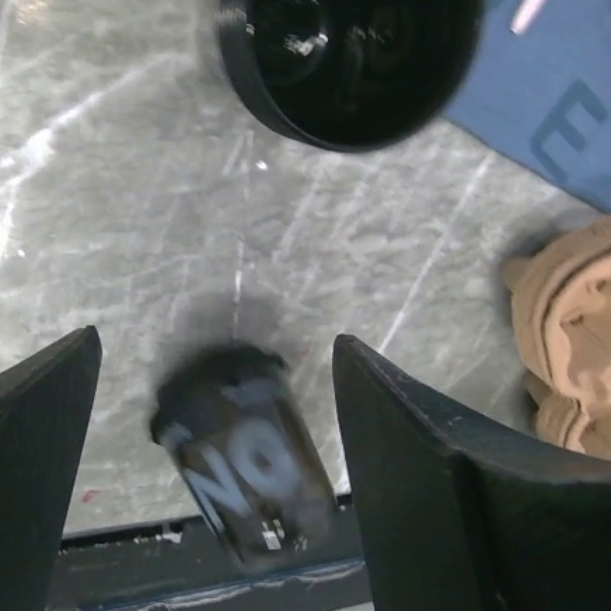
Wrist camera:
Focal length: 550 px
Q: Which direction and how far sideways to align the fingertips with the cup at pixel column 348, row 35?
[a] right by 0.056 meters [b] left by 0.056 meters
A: a
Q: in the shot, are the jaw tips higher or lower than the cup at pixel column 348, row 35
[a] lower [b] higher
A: a
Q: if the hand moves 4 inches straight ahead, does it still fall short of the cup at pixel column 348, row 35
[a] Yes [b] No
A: a
